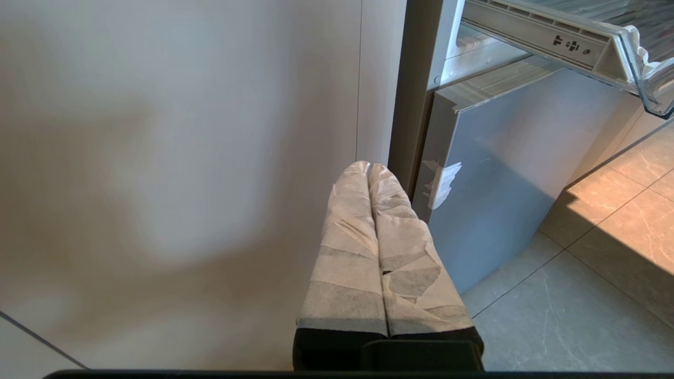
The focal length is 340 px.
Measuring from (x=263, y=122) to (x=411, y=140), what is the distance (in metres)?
0.263

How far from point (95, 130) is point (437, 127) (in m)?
0.409

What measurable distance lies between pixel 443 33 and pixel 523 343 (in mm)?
940

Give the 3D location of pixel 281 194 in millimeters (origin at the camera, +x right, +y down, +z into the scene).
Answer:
(-75, -1, 460)

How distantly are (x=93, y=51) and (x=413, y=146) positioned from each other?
0.425 m

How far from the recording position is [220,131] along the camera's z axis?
1.167 feet

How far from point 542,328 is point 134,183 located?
3.761ft

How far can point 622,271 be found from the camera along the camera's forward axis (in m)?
1.165

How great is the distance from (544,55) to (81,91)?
485mm

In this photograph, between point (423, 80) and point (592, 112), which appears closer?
point (423, 80)

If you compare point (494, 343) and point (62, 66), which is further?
point (494, 343)

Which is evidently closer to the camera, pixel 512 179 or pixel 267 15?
pixel 267 15

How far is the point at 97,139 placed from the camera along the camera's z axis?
29.1cm

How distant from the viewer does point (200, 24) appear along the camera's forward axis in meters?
0.288

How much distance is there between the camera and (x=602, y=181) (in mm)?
1459

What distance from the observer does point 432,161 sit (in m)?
0.530

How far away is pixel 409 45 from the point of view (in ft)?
1.518

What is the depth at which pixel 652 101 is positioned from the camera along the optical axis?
1.154 ft

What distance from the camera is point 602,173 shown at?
149.2 cm

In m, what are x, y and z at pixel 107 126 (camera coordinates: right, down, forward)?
(-0.198, -0.059, 0.291)

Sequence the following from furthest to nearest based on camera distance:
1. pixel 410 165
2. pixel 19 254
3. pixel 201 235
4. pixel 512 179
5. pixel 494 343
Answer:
pixel 494 343 > pixel 512 179 > pixel 410 165 > pixel 201 235 > pixel 19 254

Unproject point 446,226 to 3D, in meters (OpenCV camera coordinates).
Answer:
(0.204, 0.059, 0.643)

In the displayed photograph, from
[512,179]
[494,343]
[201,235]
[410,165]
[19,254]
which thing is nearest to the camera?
[19,254]
